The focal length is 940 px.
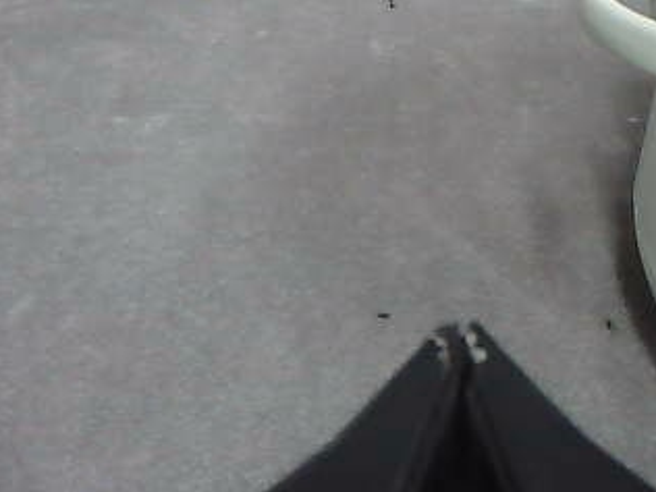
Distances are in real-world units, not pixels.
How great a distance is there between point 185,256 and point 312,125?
0.094 meters

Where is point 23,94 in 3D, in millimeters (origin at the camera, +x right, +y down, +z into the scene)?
(-132, -67, 433)

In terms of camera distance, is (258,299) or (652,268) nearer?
(652,268)

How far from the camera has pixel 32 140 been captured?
1.319 feet

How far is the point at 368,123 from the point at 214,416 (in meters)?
0.165

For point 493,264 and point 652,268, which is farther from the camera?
point 493,264

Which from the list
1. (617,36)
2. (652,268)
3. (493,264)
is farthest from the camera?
(493,264)

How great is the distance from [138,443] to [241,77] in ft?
0.687

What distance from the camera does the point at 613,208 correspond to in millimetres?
347

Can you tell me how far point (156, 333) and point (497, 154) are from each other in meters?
0.154

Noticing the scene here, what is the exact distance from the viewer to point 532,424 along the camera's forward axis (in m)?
0.098

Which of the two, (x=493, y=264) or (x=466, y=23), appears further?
(x=466, y=23)

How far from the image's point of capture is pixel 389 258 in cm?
33.1

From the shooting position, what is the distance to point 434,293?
31.5 cm

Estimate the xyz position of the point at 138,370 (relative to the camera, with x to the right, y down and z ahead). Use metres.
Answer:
(-0.056, 0.037, 0.297)

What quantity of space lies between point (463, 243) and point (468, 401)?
9.09 inches

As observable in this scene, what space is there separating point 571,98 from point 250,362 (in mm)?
203

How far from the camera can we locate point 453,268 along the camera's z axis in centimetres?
32.6

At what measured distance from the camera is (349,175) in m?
0.372

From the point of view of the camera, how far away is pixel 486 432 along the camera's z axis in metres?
0.098

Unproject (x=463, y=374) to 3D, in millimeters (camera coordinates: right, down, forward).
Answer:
(16, 15, 113)

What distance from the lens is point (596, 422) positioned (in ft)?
0.882

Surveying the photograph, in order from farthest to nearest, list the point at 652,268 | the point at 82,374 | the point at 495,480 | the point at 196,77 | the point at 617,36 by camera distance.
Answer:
the point at 196,77 → the point at 82,374 → the point at 652,268 → the point at 617,36 → the point at 495,480
